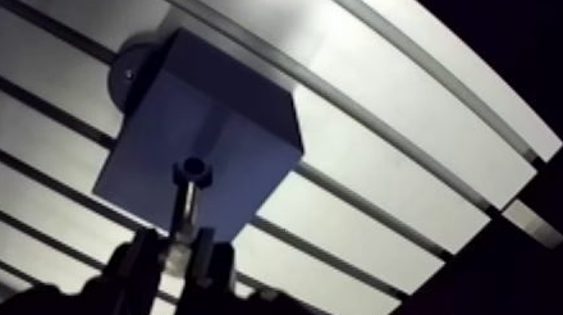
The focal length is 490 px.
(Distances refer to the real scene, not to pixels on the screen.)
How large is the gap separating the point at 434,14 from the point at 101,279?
22.2 cm

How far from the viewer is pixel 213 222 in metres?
0.24

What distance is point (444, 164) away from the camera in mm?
311

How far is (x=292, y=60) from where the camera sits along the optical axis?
279mm

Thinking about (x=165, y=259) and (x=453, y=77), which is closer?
(x=165, y=259)

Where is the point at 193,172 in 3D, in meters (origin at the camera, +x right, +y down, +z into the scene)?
(-0.042, 0.007, 0.232)

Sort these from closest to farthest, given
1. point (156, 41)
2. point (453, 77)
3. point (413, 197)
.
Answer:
point (156, 41) → point (453, 77) → point (413, 197)

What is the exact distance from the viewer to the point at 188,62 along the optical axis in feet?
0.73

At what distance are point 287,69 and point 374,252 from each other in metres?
0.15

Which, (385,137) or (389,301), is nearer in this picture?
(385,137)

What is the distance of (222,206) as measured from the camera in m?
0.23

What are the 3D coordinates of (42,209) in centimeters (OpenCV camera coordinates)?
(-16.6, 3.4, 31.1)

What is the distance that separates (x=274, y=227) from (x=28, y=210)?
0.17 meters

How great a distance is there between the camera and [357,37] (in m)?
0.27

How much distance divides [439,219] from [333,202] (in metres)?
0.08

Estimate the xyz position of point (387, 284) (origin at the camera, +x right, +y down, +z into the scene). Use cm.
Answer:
(8.5, 10.0, 37.5)

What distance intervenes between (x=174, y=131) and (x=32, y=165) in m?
0.14

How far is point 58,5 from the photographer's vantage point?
0.24 metres

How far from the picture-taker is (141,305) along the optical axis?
142 millimetres

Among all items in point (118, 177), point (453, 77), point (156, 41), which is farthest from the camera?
point (453, 77)

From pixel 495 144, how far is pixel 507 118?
2.0cm

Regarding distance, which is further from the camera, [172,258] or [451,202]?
[451,202]

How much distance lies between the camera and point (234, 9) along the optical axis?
0.25m
